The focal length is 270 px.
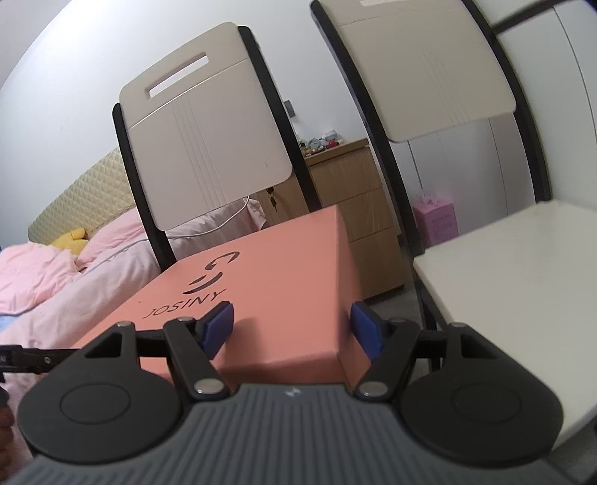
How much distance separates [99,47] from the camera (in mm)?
1101

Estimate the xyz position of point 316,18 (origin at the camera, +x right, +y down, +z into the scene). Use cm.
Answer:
(4.3, -38.1, 36.4)

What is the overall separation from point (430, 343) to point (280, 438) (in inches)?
2.39

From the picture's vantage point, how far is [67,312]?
0.992ft

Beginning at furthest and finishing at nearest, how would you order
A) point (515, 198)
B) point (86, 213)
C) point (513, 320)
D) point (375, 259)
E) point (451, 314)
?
point (86, 213) > point (375, 259) > point (515, 198) > point (451, 314) > point (513, 320)

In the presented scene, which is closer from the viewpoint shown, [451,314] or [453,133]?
[451,314]

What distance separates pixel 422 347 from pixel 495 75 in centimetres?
53.6

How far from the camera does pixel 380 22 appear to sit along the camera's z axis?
352 millimetres

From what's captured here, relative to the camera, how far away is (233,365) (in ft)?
0.357

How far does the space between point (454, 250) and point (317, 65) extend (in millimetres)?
1116

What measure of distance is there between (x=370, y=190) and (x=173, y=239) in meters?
0.609

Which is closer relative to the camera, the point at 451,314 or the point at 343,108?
the point at 451,314

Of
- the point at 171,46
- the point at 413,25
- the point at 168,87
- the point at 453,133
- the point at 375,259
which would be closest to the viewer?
the point at 413,25

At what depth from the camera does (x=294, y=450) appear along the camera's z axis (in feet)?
0.127

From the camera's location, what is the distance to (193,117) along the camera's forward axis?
439mm

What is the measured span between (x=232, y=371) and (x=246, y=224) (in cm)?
93.5

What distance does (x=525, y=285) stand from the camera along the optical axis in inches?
8.98

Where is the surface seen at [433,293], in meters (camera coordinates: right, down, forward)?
(0.181, 0.067, 0.319)

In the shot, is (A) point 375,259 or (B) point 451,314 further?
(A) point 375,259

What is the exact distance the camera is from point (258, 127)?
0.426 metres

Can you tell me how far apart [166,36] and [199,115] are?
1.215 meters

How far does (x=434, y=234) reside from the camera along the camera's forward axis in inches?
39.07

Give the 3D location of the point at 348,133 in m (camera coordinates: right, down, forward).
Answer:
(0.263, -0.494, 1.195)
